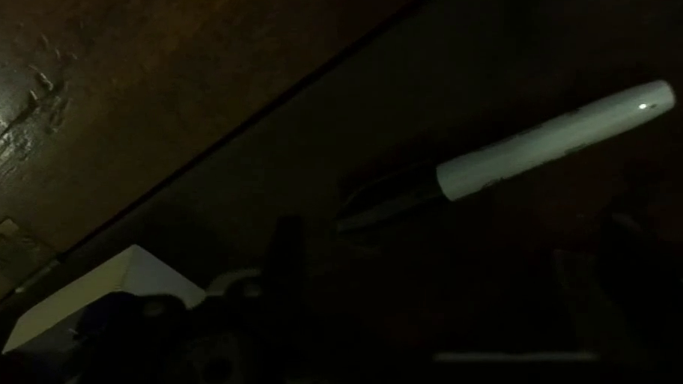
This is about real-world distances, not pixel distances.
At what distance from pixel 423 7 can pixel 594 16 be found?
58 mm

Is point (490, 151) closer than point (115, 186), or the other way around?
point (490, 151)

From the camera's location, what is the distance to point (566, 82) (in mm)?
202

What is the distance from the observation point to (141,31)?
0.669 feet

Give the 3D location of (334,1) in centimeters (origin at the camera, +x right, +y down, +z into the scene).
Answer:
(-0.2, -6.6, 18.8)

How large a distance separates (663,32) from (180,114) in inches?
7.21

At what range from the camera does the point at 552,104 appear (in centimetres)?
20.9

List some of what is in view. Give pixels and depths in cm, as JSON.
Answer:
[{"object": "marker", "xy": [521, 154], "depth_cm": 20.5}]

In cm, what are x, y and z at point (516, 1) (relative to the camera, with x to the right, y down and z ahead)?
(5.9, -6.5, 18.2)

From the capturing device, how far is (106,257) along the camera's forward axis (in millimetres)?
288

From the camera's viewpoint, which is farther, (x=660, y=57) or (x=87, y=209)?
(x=87, y=209)

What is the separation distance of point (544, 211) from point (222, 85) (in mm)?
150

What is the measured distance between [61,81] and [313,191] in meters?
0.113

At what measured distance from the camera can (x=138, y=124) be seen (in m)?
0.232

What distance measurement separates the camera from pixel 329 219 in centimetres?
26.0

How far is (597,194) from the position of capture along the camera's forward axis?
0.238 m

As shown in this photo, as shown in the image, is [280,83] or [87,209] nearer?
[280,83]

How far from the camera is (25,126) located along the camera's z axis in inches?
9.45
